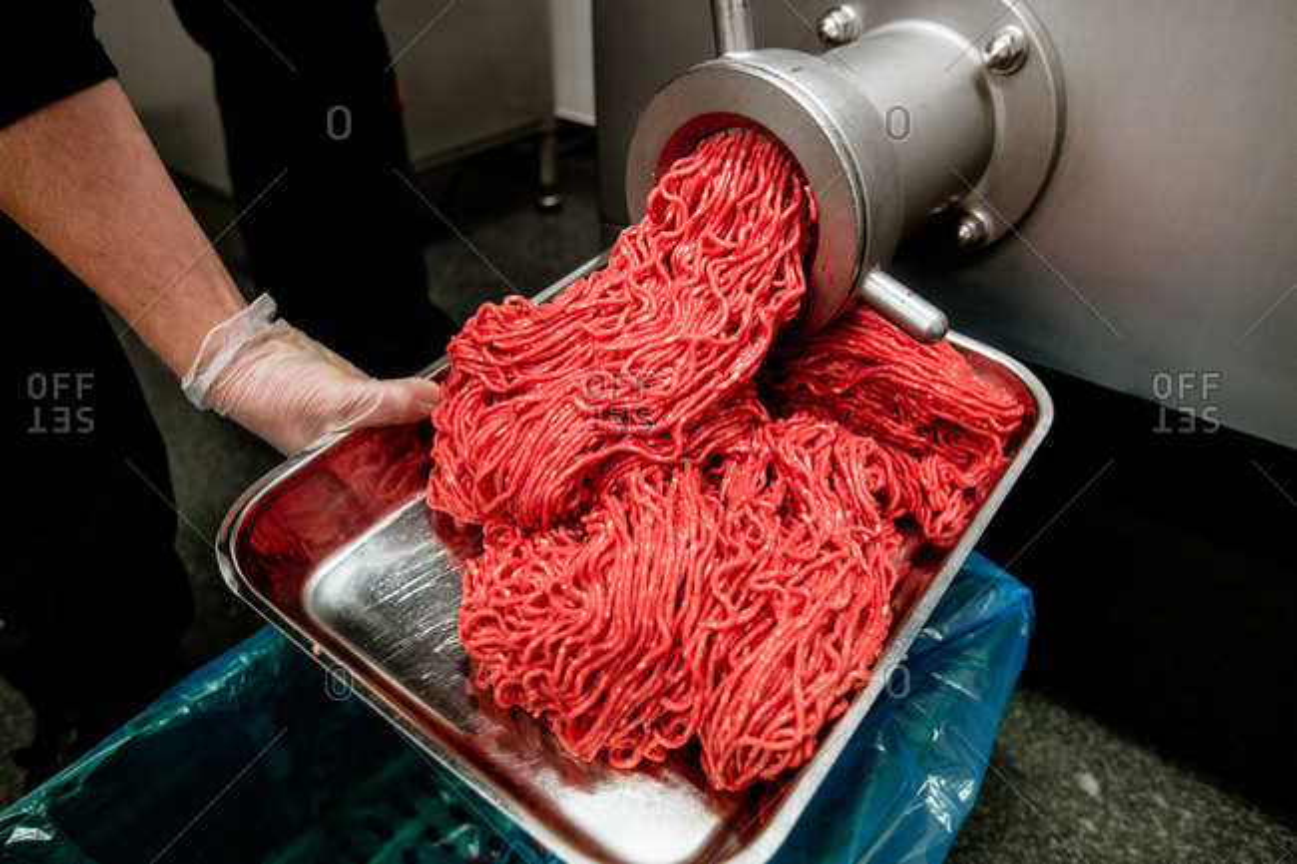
Would you say the clear latex glove or the metal lever on grinder located at (904,308) is farther from the camera?

the clear latex glove

Camera-to-cylindrical grinder housing range?

556 mm

From where this photo was taken, how far away is pixel (703,296)?

647 mm

Checking: how far is pixel (621,310) from my camera right now?

674 mm

Can you tell how far pixel (619,505) is from the camera?

634 mm

